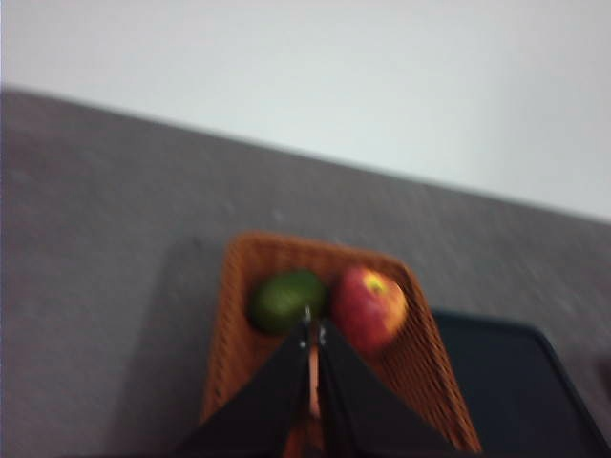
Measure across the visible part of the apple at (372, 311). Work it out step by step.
Real size: about 7.6 cm
Edge pixels: (342, 273), (394, 339)
Size in pixels = sqrt((394 - 342)^2 + (339 - 273)^2) = 84 px
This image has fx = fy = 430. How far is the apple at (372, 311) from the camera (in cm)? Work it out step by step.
Distance = focal length * real size / size in pixels = 430 * 7.6 / 84 = 38.9 cm
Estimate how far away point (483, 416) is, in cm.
41.5
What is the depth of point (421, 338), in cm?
39.7
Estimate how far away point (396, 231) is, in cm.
63.6
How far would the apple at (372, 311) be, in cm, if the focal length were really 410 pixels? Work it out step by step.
Distance = focal length * real size / size in pixels = 410 * 7.6 / 84 = 37.1 cm
